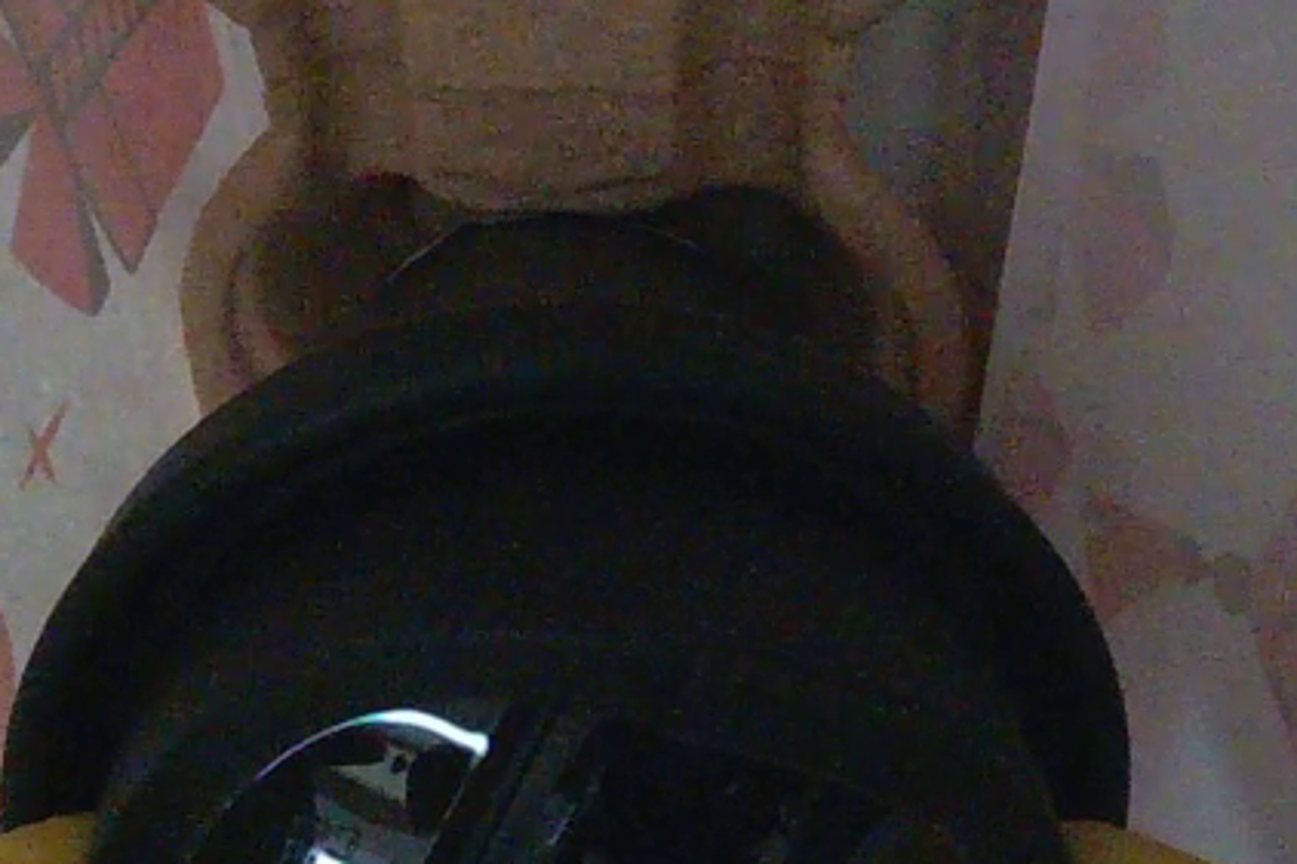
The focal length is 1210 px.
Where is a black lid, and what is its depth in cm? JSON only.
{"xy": [579, 717], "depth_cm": 7.0}
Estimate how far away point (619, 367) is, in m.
0.08
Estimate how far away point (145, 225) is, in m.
0.15
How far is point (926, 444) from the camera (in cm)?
8.0
